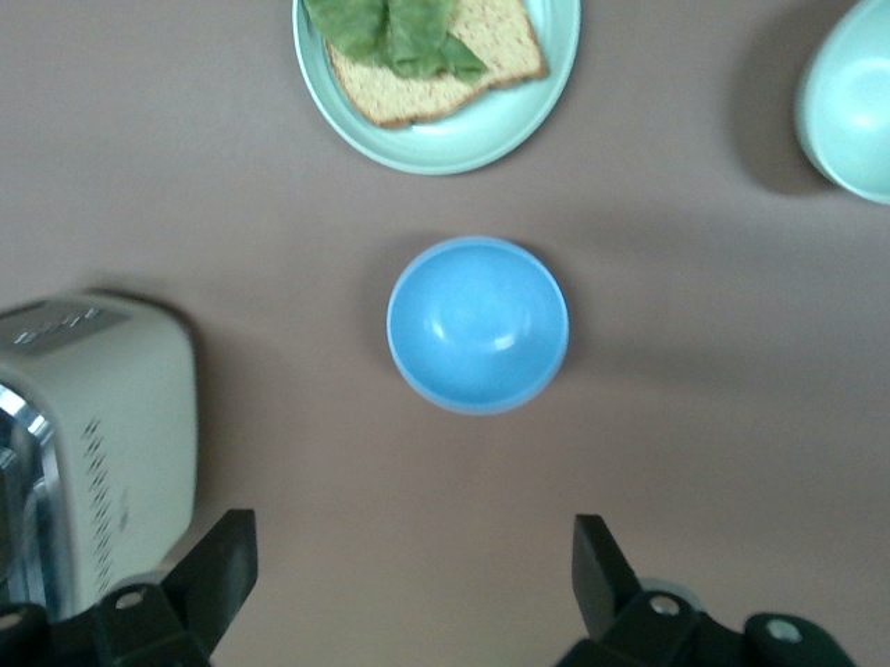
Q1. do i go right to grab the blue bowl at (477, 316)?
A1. yes

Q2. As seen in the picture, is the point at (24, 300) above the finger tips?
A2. yes

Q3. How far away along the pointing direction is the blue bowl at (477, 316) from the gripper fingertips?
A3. roughly 29 centimeters

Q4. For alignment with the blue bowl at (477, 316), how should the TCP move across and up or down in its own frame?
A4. right by 3 centimeters, up by 6 centimeters

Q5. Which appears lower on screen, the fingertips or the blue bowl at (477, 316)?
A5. the fingertips

